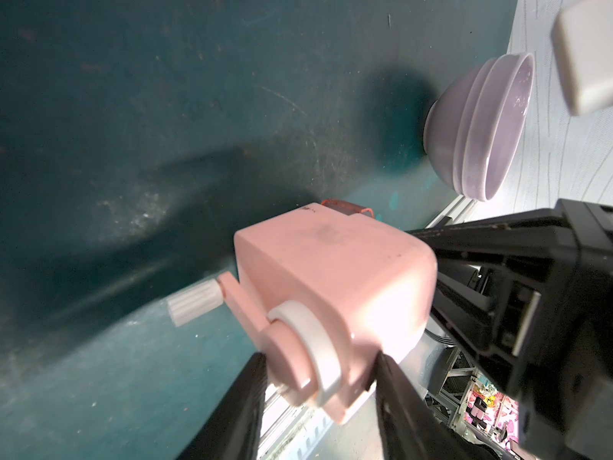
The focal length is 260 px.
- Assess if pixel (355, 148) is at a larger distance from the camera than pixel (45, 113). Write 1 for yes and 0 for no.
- 1
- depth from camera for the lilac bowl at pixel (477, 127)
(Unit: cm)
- ~19.0cm
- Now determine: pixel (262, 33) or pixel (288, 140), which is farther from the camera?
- Pixel (288, 140)
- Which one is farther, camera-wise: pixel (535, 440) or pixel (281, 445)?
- Pixel (281, 445)
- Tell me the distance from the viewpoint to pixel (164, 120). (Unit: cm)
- ~9.3cm
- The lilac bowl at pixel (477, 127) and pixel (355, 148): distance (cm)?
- ~10.5cm
